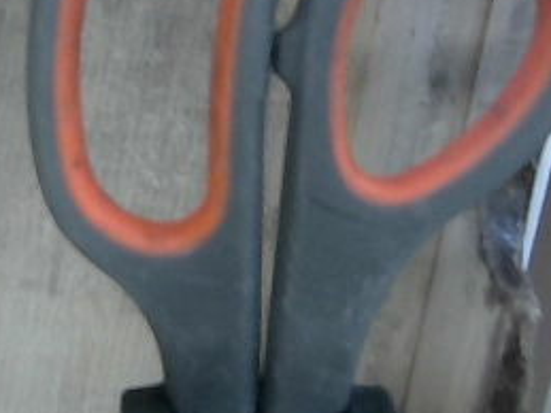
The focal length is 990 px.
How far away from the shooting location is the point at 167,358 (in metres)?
0.147

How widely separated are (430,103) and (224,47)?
0.089m

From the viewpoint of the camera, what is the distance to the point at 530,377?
0.216 metres

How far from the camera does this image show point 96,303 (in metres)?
0.235

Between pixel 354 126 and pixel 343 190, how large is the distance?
0.284 feet

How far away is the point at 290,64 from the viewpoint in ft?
0.455

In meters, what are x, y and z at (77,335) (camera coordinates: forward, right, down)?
(0.236, -0.047, 0.030)

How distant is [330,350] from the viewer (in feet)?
0.482

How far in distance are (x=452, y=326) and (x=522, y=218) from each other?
2.7cm

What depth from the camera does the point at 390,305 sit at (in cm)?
21.9

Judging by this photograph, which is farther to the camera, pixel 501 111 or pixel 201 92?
pixel 201 92

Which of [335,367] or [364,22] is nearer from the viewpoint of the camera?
[335,367]

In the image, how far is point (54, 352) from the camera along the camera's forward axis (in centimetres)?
23.6

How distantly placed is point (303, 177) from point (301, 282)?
1.5 centimetres

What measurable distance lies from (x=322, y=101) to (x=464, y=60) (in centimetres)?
8.0

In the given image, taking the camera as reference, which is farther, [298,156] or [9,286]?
[9,286]

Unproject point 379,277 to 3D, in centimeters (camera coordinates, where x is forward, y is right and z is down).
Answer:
(14.5, 1.5, 1.0)

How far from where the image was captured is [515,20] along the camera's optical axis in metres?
0.199

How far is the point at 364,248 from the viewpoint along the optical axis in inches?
5.66

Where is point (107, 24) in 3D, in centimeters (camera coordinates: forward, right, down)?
(22.0, -3.8, -4.1)

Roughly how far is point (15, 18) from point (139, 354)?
3.35 inches
